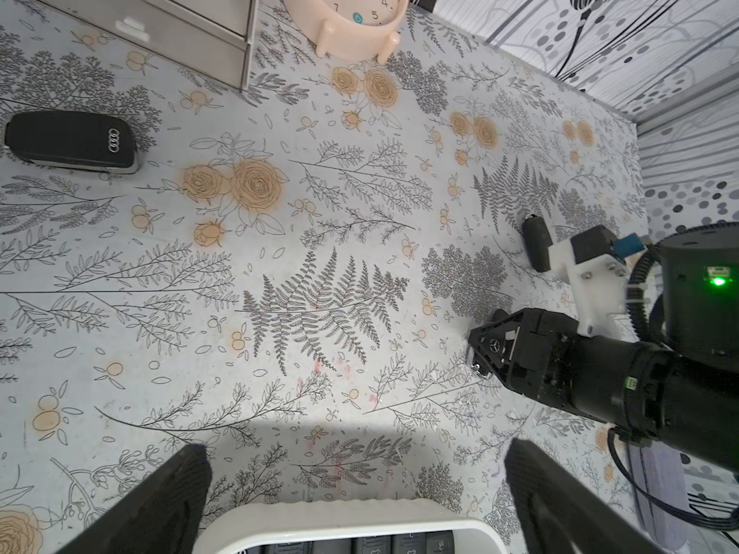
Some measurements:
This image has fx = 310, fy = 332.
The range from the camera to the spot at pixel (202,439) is 218 mm.
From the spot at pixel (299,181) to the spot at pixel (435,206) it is 150 mm.
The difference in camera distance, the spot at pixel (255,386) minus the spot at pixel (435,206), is -106 mm.
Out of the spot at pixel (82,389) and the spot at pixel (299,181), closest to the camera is the spot at pixel (82,389).
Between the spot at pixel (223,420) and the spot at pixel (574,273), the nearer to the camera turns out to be the spot at pixel (223,420).
